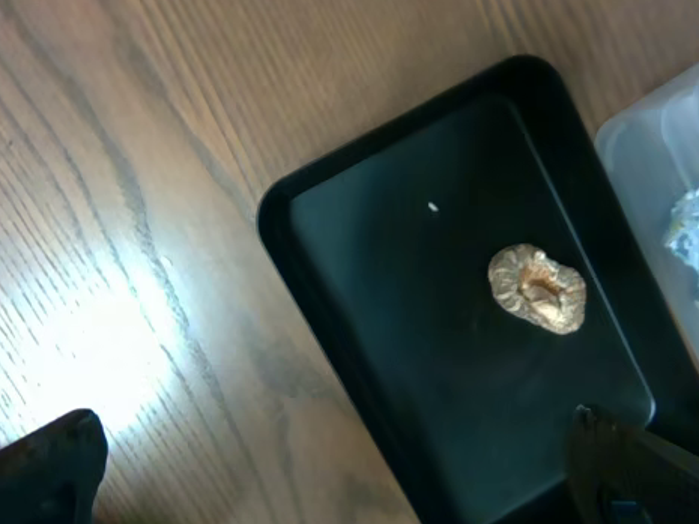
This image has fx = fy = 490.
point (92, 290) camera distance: 28.1 centimeters
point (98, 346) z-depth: 28.3 centimeters
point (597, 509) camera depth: 8.7 centimeters
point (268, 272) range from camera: 29.4 centimeters
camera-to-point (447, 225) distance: 30.5 centimeters
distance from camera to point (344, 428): 30.8 centimeters
